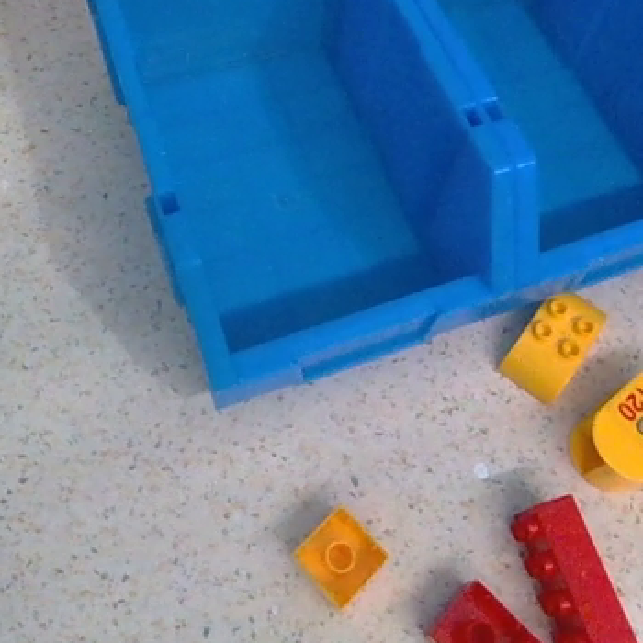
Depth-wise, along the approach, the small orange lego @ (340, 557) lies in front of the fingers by fifteen centimetres.
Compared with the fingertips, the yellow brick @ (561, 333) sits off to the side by fourteen centimetres to the right.
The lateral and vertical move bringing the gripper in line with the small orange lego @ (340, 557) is two centimetres to the right and twenty-one centimetres down.
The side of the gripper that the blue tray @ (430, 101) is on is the right.
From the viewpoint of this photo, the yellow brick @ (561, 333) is thirty-seven centimetres away.
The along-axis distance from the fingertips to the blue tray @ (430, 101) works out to twenty-seven centimetres.
